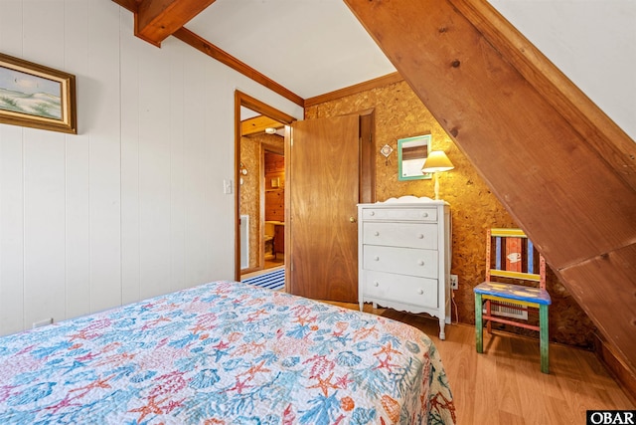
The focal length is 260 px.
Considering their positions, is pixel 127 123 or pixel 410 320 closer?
pixel 127 123

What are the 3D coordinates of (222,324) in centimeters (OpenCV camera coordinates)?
(-37, 43, 98)

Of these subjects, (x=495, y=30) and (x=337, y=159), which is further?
(x=337, y=159)

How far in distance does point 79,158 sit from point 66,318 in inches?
36.5

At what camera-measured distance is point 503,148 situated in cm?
60

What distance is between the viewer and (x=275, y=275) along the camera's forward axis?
4297 millimetres

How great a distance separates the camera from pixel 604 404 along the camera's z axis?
1.32 m

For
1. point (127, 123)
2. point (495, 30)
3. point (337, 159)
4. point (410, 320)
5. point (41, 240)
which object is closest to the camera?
point (495, 30)

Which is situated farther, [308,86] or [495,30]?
[308,86]

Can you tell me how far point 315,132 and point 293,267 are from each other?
165cm

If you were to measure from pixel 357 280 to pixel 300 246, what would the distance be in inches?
30.9

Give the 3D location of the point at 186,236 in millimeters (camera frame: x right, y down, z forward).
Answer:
(-1044, 189, 2035)

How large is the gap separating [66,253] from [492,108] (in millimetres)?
2111

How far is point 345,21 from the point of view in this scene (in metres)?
1.94

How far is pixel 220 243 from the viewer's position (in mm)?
2283

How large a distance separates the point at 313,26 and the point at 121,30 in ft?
4.37

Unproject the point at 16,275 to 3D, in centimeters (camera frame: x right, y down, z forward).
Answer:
(-156, 32, 133)

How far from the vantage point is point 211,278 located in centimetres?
220

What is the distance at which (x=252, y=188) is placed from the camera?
4793 mm

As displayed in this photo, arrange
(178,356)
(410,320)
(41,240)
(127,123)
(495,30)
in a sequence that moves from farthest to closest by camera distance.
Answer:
(410,320) > (127,123) > (41,240) > (178,356) > (495,30)

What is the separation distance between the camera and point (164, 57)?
194 centimetres

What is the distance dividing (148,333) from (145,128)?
1.49 meters

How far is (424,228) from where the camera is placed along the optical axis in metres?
2.10
